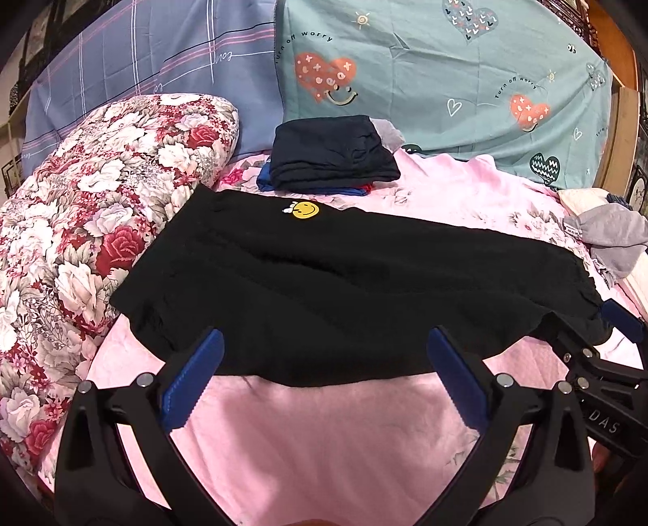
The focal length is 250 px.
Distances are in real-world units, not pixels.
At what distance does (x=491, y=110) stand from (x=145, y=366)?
86.0 centimetres

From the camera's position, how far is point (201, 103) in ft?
1.34

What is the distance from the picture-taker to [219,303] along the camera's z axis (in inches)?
9.64

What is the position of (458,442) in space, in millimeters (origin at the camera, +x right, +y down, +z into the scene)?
(115, 158, 145)

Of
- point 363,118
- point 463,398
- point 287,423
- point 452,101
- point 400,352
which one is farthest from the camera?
point 452,101

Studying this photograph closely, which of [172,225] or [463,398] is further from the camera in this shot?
[172,225]

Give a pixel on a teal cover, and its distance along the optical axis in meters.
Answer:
(446, 81), 0.450 meters

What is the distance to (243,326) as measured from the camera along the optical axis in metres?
0.22

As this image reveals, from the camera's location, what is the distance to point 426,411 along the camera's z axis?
0.570 ft

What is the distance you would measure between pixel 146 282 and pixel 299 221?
0.760 ft

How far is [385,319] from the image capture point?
233mm

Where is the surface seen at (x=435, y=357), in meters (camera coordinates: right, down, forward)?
(0.051, 0.045, 0.099)

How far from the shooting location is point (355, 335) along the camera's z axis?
22.5 cm

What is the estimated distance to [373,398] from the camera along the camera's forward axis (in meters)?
0.19

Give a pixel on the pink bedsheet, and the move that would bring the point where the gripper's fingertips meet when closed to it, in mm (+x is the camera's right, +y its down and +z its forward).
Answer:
[324, 437], offset (1, 111, 33)

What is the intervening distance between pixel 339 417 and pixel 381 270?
16.6 centimetres

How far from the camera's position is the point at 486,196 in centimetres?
44.0

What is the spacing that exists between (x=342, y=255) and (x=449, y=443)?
232 mm

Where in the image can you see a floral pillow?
(101, 202)

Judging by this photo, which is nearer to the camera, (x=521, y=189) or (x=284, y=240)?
(x=284, y=240)
